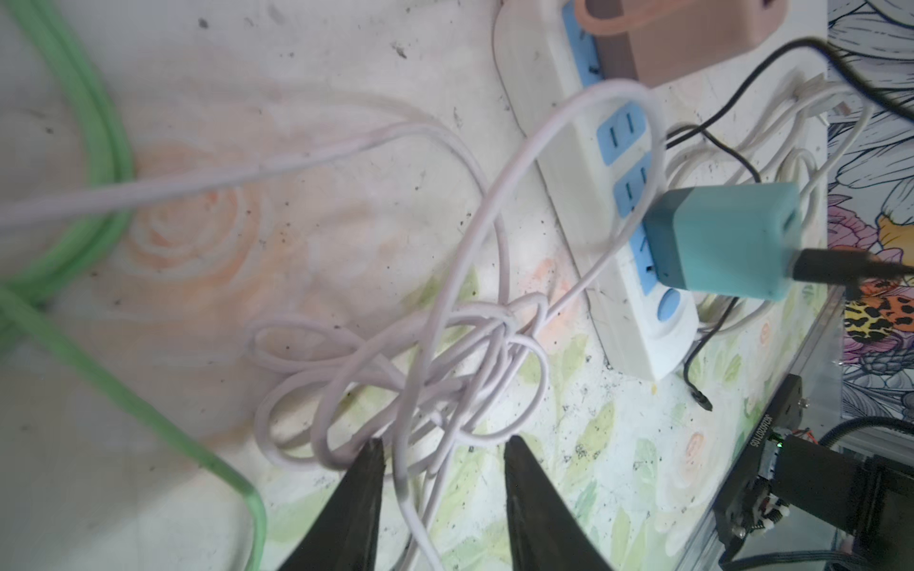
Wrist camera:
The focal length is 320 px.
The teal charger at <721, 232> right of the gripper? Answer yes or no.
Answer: Yes
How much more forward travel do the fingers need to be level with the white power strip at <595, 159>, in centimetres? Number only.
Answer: 7.4
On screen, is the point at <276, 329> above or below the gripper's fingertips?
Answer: Above
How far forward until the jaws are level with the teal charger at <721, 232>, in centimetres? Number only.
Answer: 5.6
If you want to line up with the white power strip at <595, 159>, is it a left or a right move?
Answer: right
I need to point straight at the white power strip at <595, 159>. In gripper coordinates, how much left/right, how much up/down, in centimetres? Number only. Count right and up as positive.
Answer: 6.3, 6.8
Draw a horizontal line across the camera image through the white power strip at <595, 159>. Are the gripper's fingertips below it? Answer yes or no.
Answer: Yes
